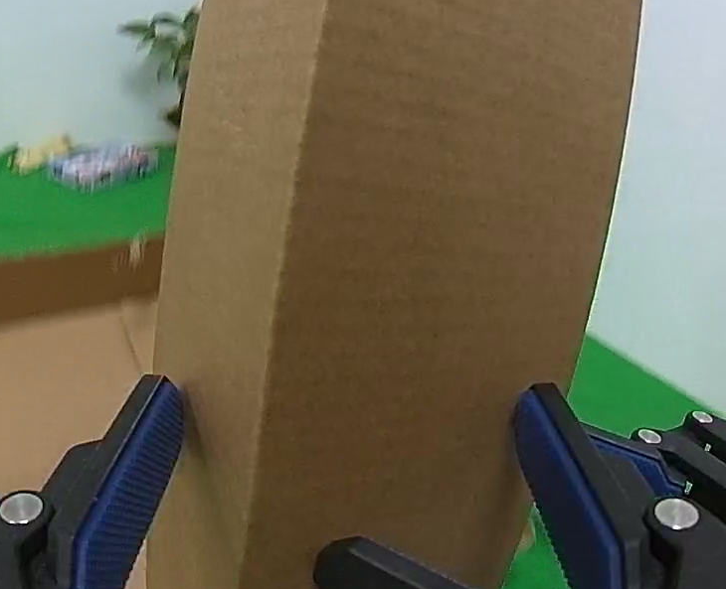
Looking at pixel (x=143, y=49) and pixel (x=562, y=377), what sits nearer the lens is pixel (x=562, y=377).
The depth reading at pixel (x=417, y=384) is 103 mm.
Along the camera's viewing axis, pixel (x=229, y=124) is 101 mm out.
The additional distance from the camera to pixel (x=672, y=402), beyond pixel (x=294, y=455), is 544 mm.
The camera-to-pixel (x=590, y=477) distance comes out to 88 mm.
